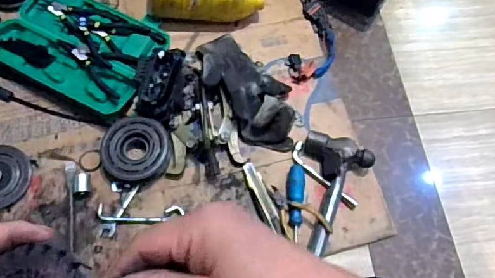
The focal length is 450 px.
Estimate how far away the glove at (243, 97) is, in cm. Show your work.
Edge pixels: (215, 38), (289, 149)
Real size ≈ 24.5 cm
Size in the image = √((289 − 215)² + (149 − 38)²) = 133 px
Depth = focal length × real size ÷ size in the image = 450 × 24.5 ÷ 133 = 82.9 cm
